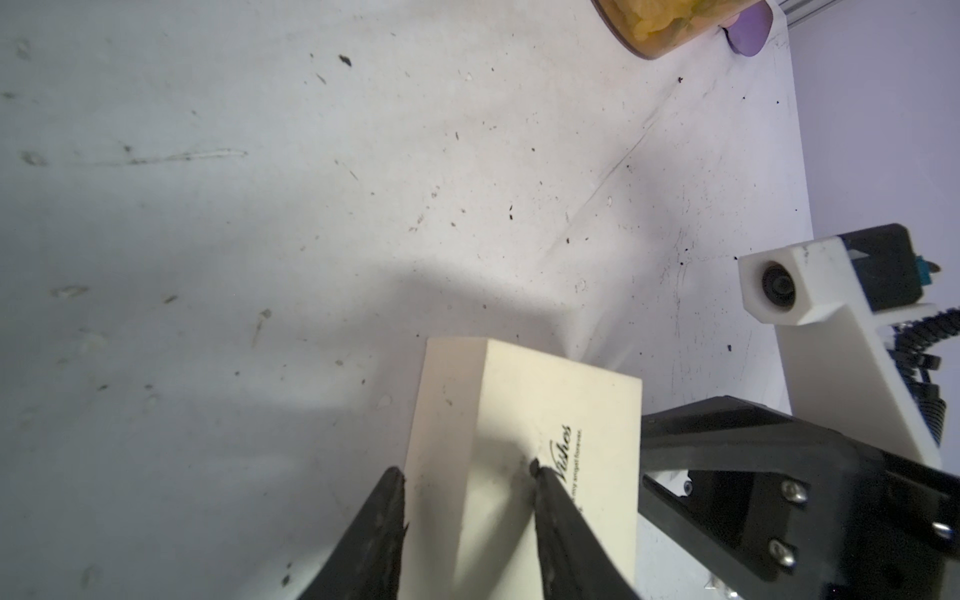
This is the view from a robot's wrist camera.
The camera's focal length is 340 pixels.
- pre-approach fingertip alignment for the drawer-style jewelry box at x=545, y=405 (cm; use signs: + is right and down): [2.2, -1.5]
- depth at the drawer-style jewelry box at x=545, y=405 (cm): 10.1
